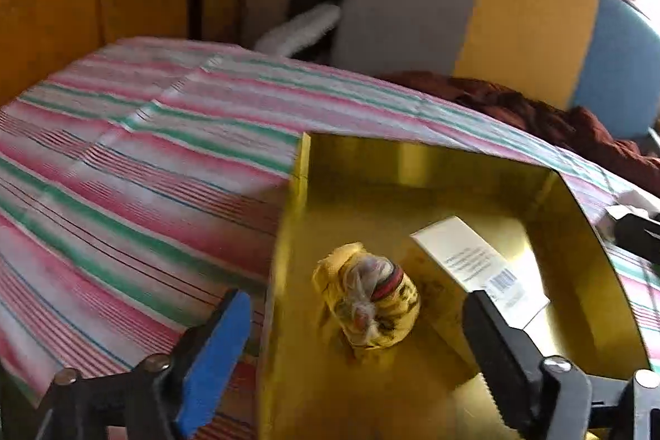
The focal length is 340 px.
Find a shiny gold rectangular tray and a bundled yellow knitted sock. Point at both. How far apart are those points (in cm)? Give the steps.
Shiny gold rectangular tray: pixel (597, 256), depth: about 25.2 cm
Bundled yellow knitted sock: pixel (368, 301), depth: about 18.3 cm
Difference in the image plane: about 21.4 cm
Depth difference = 25.2 - 18.3 = 6.9 cm
Distance = sqrt(difference in the image plane^2 + depth difference^2) = sqrt(21.4^2 + 6.9^2) = 22.5 cm
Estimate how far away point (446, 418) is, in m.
0.182
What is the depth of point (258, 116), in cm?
39.3
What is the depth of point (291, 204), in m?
0.245
